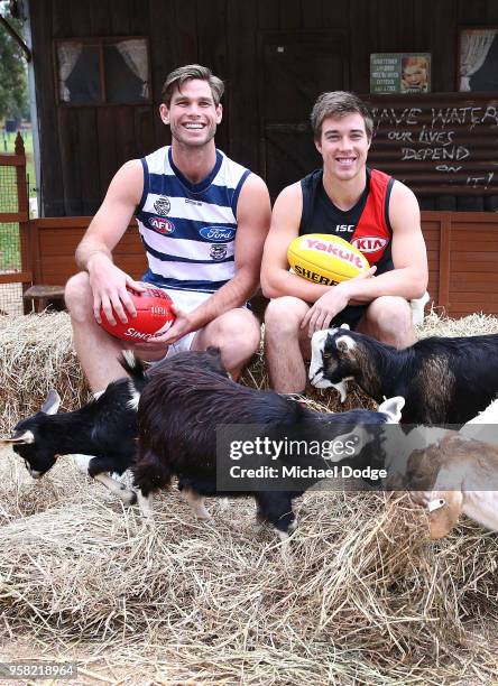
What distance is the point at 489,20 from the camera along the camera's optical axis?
8359 millimetres

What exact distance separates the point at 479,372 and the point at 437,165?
5.33m

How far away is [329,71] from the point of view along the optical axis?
859 cm

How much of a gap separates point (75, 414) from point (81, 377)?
1.38 m

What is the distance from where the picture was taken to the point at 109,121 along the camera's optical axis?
884 centimetres

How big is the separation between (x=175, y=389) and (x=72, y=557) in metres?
0.80

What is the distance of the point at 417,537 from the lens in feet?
8.87

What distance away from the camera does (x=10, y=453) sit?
15.5 ft

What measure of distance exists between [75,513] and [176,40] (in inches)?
260

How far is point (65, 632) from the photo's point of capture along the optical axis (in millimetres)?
2896

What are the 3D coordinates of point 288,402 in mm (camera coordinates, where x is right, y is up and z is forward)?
(161, -243, 3121)

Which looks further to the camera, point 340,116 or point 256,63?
point 256,63

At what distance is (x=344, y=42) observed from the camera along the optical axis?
8.48 m

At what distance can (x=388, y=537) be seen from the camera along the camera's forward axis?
2717 millimetres

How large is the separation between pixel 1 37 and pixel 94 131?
2322cm

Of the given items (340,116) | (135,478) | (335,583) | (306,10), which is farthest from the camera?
(306,10)

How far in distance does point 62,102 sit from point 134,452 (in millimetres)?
6304

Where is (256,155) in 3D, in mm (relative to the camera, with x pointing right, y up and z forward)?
(84, 2157, 8859)

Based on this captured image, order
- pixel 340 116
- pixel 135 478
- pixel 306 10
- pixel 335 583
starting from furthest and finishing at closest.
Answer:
pixel 306 10, pixel 340 116, pixel 135 478, pixel 335 583

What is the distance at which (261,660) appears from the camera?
8.65 ft

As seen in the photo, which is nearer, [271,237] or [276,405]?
[276,405]

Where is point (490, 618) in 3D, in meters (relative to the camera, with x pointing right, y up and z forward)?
(0.91, -1.04, 2.92)
